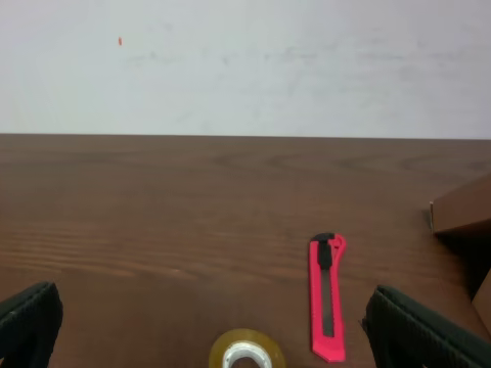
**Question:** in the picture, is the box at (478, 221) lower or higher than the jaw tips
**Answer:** higher

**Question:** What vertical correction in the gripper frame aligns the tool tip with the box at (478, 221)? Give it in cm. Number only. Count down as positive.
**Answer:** 8.0

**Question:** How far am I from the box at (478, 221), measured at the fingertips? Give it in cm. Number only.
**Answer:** 29.7

